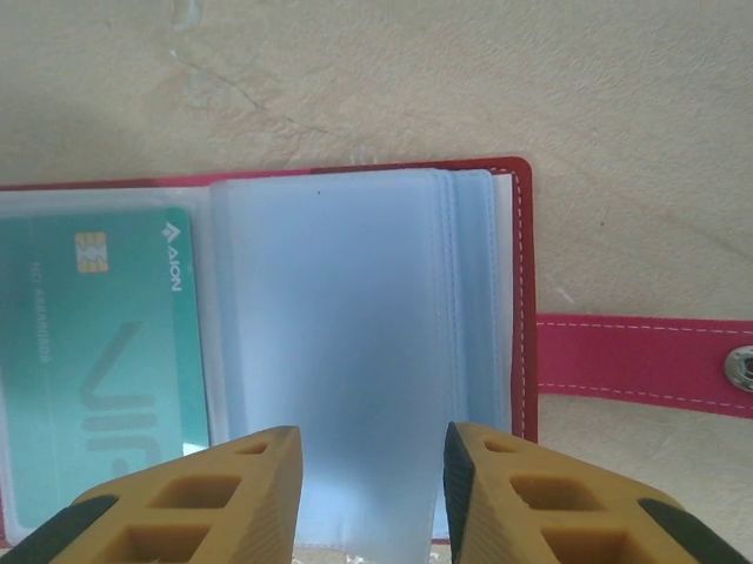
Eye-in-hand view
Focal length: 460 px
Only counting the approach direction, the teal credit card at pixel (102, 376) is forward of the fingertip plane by 3 cm.
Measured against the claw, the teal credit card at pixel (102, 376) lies left.
